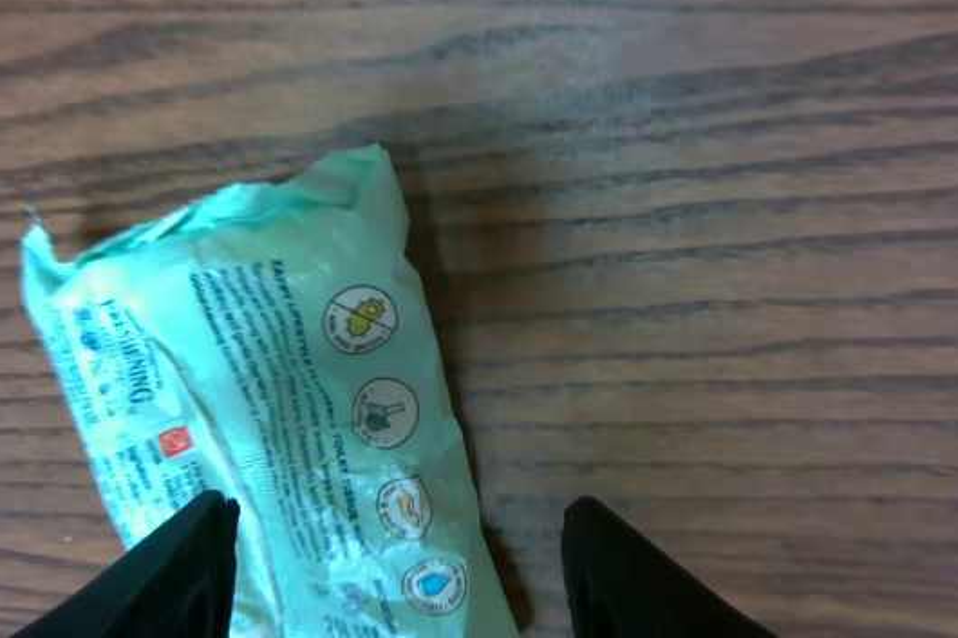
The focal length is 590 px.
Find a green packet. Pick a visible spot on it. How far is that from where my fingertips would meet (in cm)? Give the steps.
Where the fingertips would meet: pixel (413, 525), depth ≈ 9.5 cm
Green packet: pixel (266, 403), depth ≈ 10.4 cm
Ahead = object depth - fingertip depth = 10.4 - 9.5 = 0.9 cm
Right of the fingertips ≈ -2.6 cm
Down from the fingertips ≈ -1.8 cm
Total distance = √(ahead² + right² + down²) = √(0.9² + (-2.6)² + (-1.8)²) = 3.3 cm
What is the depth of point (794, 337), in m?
0.119
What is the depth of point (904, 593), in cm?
12.8
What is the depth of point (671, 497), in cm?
12.9
